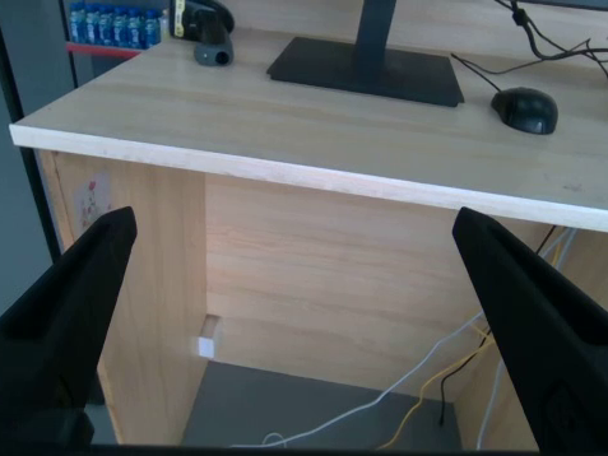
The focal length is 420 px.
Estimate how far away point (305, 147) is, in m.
0.335
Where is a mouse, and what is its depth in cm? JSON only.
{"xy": [524, 106], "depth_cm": 41.6}
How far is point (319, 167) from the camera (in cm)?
30.8
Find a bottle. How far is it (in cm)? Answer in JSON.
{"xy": [121, 23], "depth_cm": 131.9}
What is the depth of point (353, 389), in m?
1.174
